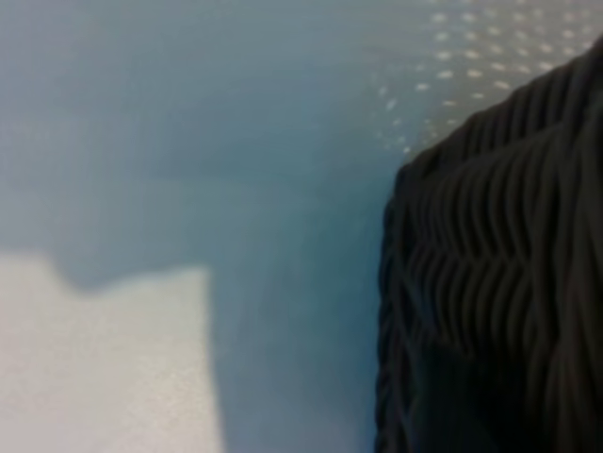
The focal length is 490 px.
> what depth is the spot at column 310, row 63 at
(in m) Use a full sentence.
As far as I can tell, the spot at column 310, row 63 is 0.150 m from the camera.
> Give me the depth of the spot at column 205, row 271. (in m) Use a full sentence.
Along the camera's viewing axis, the spot at column 205, row 271 is 0.153 m out.
> How far back from the lens is the spot at column 109, row 304 in m? Use a full sentence.
The camera sees the spot at column 109, row 304 at a depth of 0.148 m.
> Distance of the spot at column 334, row 76 from the lens in m? Use a full sentence.
The distance from the camera to the spot at column 334, row 76 comes out to 0.153 m.
> Range to the spot at column 76, row 286 in m? Use a full sentence.
The spot at column 76, row 286 has a depth from the camera of 0.145 m.
> How far is the spot at column 252, row 142 from where the picture was taken in m? Use a full sentence.
The spot at column 252, row 142 lies at roughly 0.149 m from the camera.
> distance the spot at column 205, row 271 and the spot at column 252, row 142
(in m) Use a full sentence.
The Euclidean distance from the spot at column 205, row 271 to the spot at column 252, row 142 measures 0.043 m.
> I want to know how far the spot at column 181, row 268 is from the camera. (in m) Use a full sentence.
The distance from the camera to the spot at column 181, row 268 is 0.151 m.
